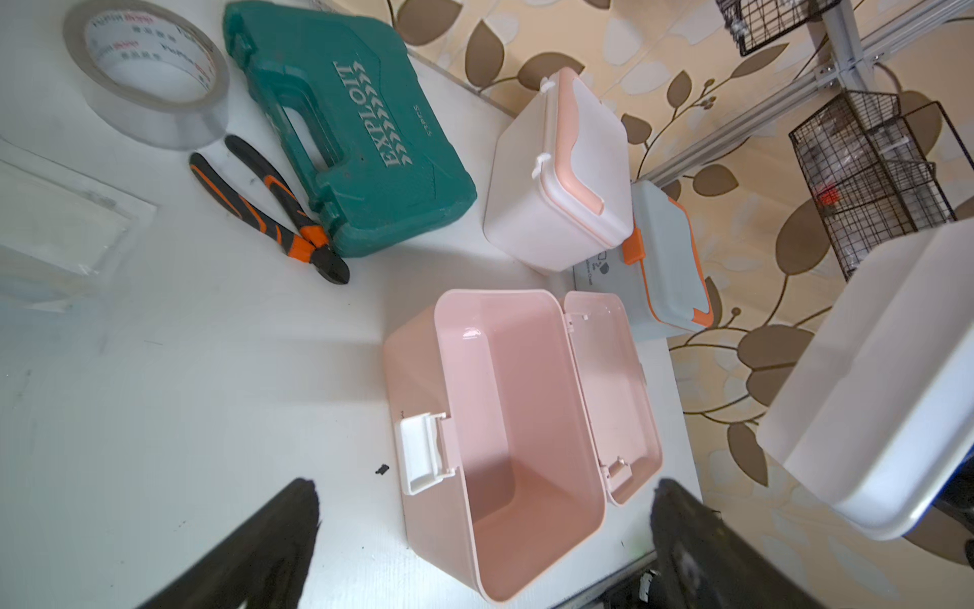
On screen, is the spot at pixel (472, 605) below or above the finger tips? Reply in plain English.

The spot at pixel (472, 605) appears below the finger tips in the photo.

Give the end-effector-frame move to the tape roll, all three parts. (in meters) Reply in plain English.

My fingers reach the tape roll once I move 0.300 metres to the left, 0.129 metres up and 0.302 metres forward.

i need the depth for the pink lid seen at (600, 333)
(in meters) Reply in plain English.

The pink lid seen at (600, 333) lies at roughly 0.448 metres from the camera.

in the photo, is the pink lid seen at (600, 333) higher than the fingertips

Yes.

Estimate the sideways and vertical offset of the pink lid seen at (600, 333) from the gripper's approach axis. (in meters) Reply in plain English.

To center the pink lid seen at (600, 333) on the tool axis, the gripper moves 0.152 metres to the right and 0.147 metres down.

